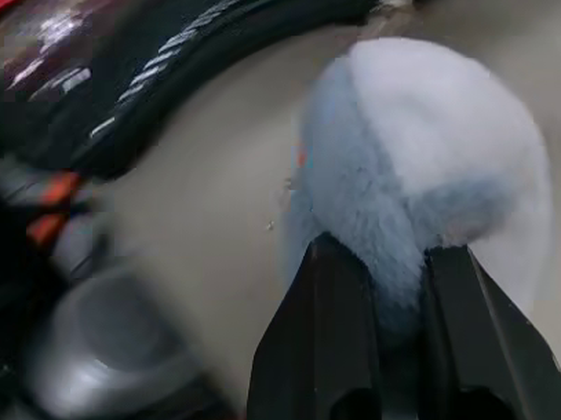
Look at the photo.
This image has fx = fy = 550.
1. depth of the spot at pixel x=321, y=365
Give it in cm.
6.3 cm
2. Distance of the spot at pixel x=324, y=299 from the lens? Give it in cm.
6.9 cm
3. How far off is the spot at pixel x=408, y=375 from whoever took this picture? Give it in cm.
7.5 cm
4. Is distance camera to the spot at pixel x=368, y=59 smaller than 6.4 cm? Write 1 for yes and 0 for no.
0
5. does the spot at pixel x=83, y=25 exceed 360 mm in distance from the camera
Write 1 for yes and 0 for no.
0
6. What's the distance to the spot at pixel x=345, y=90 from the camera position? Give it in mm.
87 mm
